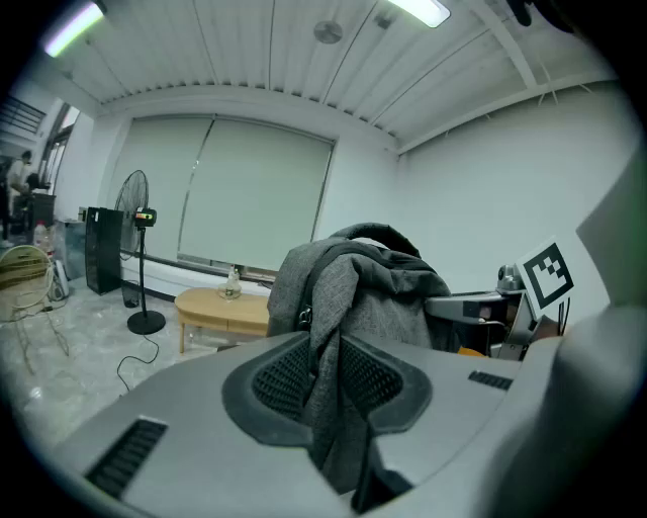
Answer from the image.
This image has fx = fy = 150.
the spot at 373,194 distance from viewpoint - 8 feet
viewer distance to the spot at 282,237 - 8 feet
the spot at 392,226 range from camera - 9 feet
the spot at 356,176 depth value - 8 feet
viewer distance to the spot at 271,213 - 8 feet
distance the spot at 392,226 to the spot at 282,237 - 6 feet
